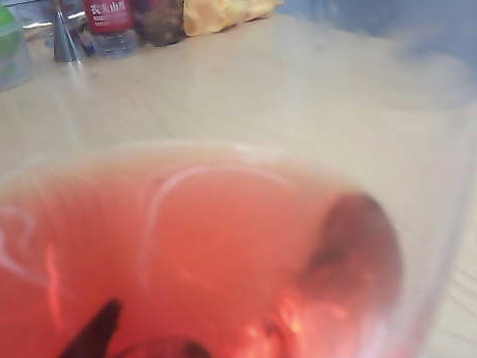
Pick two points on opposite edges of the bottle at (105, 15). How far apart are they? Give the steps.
Actual span ≈ 6.5 cm
Edges: (88, 20), (130, 10)
Span in pixels = sqrt((130 - 88)^2 + (20 - 10)^2) = 43 px
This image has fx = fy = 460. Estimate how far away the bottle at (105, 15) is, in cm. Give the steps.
Distance from the camera = focal length * actual span / span in pixels = 460 * 6.5 / 43 = 69.5 cm
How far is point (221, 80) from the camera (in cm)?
61.3
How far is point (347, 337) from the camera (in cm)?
21.4
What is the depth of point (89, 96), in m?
0.592
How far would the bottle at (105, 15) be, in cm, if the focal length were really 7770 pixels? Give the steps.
Distance from the camera = focal length * actual span / span in pixels = 7770 * 6.5 / 43 = 1174.5 cm
